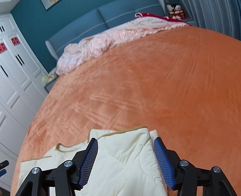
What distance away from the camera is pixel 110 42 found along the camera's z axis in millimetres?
1244

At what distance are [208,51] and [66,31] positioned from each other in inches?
72.57

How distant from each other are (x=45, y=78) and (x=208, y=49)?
2286 mm

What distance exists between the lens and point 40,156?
1.416 ft

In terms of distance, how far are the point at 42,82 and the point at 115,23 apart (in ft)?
5.167

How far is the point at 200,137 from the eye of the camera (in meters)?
0.222

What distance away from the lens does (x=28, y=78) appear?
1.492 meters

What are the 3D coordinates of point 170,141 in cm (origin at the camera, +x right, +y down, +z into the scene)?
(12.0, 10.3, 25.7)

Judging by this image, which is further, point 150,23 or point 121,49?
point 150,23

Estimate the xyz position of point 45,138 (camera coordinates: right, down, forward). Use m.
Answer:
(-0.413, 0.209, 0.522)

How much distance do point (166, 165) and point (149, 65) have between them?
0.577 m

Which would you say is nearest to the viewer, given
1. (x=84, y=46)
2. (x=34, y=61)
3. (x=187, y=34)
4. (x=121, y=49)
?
(x=187, y=34)

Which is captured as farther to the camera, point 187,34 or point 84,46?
point 84,46

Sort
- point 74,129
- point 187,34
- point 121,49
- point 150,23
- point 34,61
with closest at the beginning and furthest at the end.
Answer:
1. point 74,129
2. point 187,34
3. point 121,49
4. point 150,23
5. point 34,61

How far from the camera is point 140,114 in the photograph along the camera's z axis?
36.6 centimetres

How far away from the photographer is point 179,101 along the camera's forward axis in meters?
0.336

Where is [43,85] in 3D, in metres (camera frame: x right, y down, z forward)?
(-1.387, -0.257, 1.817)

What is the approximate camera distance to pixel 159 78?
473mm

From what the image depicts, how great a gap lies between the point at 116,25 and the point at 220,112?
1.698m

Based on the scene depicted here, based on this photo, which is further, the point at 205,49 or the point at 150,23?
the point at 150,23

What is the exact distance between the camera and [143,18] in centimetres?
121.2

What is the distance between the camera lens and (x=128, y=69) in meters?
0.655

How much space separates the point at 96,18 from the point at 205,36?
4.784 ft
